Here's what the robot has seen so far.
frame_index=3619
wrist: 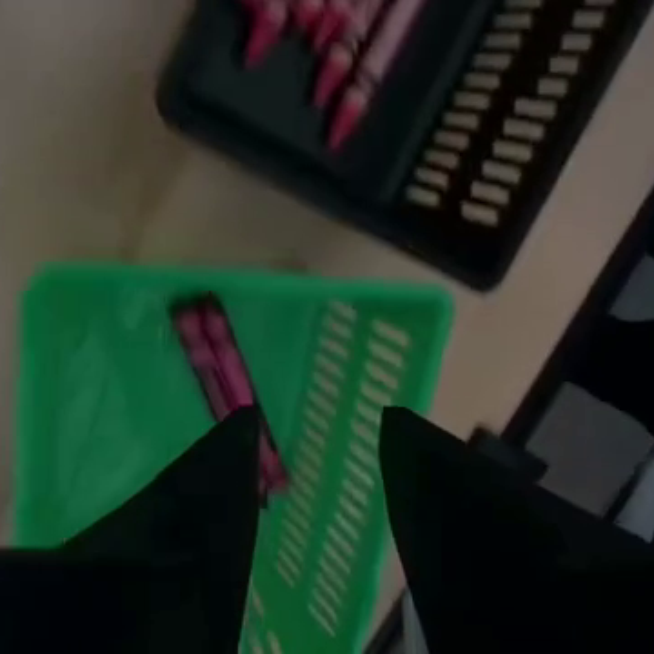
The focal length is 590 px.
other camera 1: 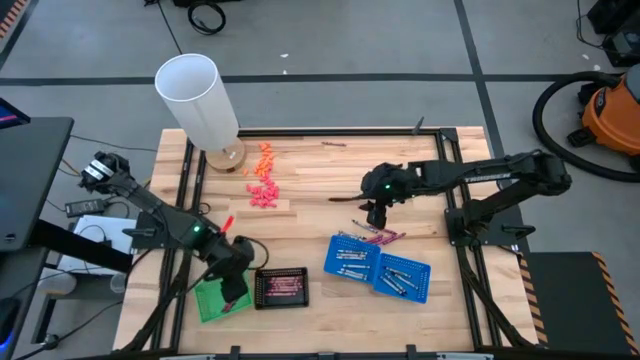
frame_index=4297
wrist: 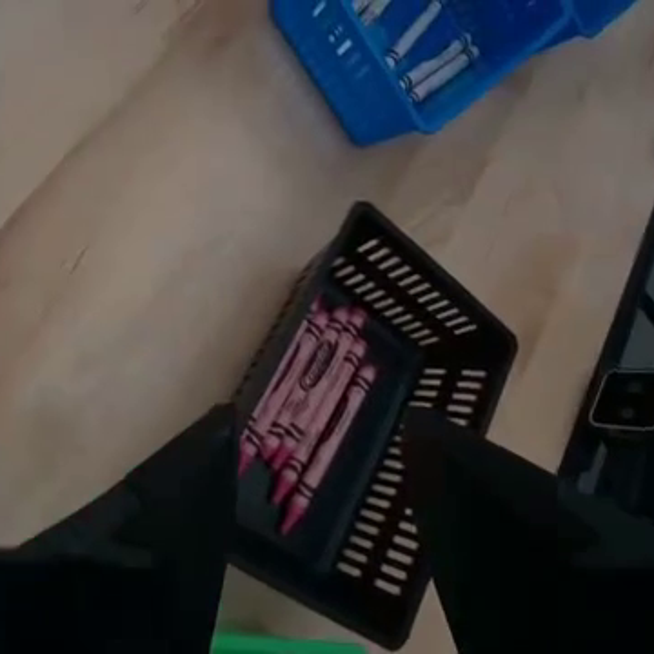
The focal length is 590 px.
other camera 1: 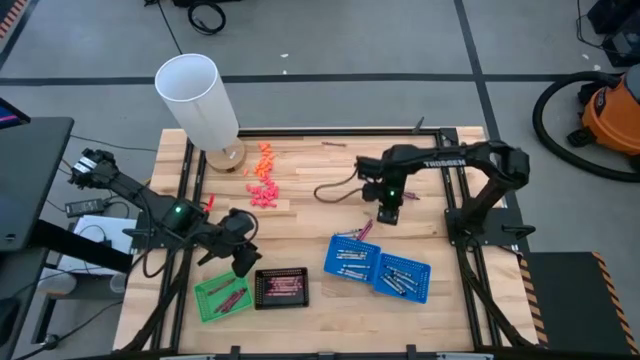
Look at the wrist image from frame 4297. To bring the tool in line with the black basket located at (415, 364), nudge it right.
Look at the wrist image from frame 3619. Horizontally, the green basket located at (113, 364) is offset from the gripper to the left.
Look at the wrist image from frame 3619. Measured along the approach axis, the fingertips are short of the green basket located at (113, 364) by 7.9 centimetres.
